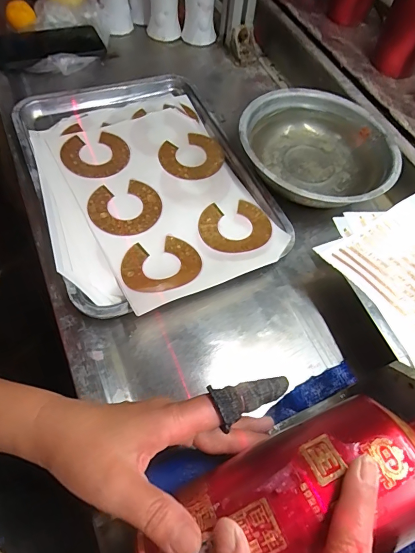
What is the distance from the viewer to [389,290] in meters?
0.367

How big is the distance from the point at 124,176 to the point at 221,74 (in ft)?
1.004

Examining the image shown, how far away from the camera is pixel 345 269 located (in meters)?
0.364

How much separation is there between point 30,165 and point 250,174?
0.270 meters

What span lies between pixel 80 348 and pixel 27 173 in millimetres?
241

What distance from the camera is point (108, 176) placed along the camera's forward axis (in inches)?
18.35

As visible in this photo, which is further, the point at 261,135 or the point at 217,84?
the point at 217,84

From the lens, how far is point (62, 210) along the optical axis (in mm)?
417

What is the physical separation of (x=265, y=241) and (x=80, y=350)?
22.8cm

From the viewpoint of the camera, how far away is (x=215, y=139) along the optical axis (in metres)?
0.517

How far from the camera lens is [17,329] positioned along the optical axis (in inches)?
24.87

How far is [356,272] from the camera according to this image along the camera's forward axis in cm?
36.7

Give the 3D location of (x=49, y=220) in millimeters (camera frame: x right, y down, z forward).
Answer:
(-172, -61, 404)

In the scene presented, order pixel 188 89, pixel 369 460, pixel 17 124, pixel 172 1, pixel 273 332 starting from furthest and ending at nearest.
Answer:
pixel 172 1
pixel 188 89
pixel 17 124
pixel 273 332
pixel 369 460

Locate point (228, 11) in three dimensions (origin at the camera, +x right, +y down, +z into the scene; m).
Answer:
(0.034, -0.444, 0.622)

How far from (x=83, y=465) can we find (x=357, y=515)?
149mm

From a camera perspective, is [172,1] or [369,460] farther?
[172,1]

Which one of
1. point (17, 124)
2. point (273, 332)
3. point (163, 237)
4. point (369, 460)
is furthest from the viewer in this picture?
point (17, 124)

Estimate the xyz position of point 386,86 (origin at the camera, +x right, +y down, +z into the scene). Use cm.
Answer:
(27.8, -29.6, 57.9)

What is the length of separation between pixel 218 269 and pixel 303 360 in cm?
12.6

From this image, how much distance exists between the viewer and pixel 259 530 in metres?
0.198

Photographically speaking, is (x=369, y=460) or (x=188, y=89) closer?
(x=369, y=460)

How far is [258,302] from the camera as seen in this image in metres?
0.405
